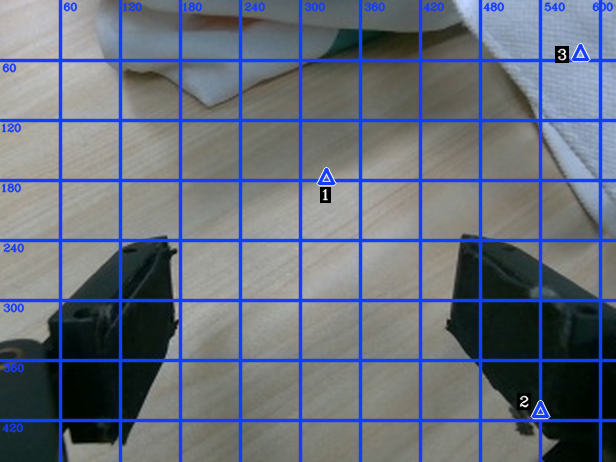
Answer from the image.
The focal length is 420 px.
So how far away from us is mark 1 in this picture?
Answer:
Estimated at 14.9 cm.
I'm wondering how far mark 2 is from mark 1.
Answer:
About 10.1 cm apart.
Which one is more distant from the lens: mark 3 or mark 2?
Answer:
mark 3
